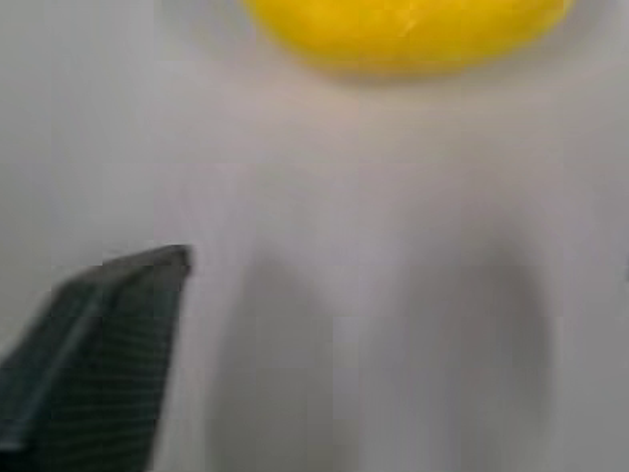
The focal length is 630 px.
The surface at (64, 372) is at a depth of 6.3 centimeters.
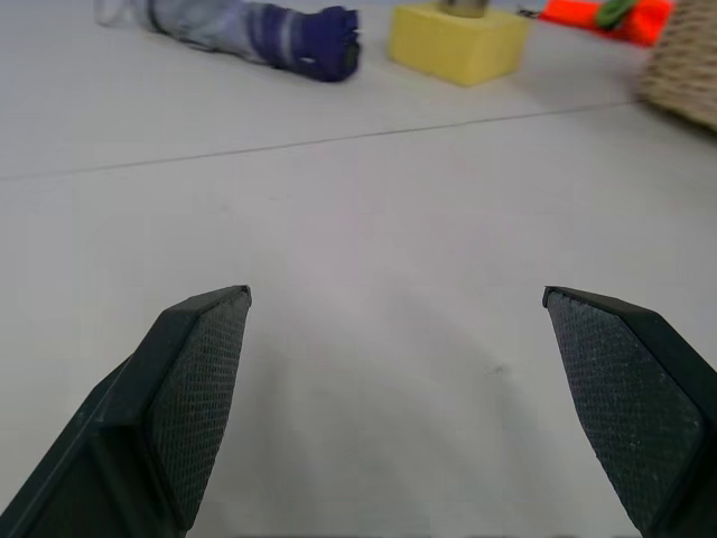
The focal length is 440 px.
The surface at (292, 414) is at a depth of 13.1 centimeters.
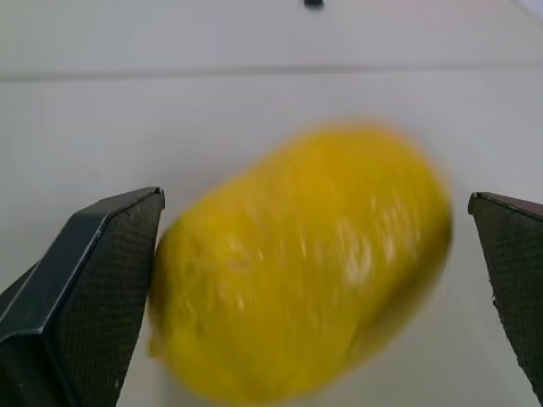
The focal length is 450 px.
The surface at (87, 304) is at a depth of 6.5 centimeters.
